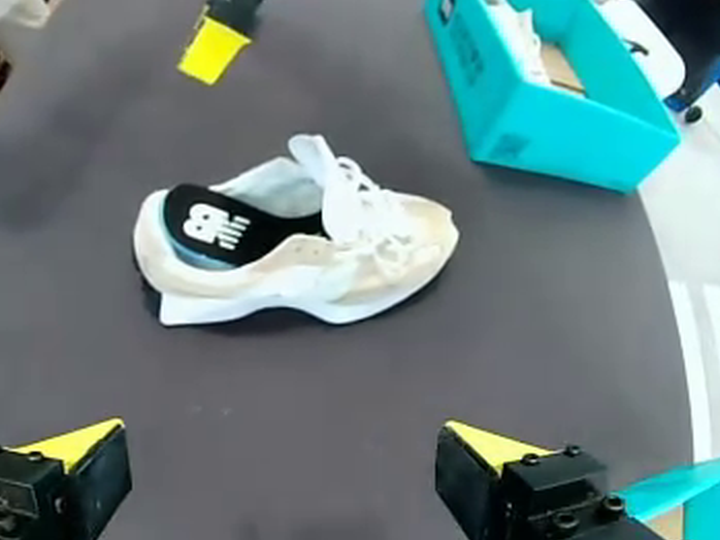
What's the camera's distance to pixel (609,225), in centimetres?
about 54.8 centimetres
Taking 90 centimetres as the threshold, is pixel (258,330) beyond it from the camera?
nope
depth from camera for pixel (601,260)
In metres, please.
about 0.515 metres
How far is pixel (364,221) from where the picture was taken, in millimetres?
about 336 millimetres
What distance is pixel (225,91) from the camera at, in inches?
about 19.1 inches
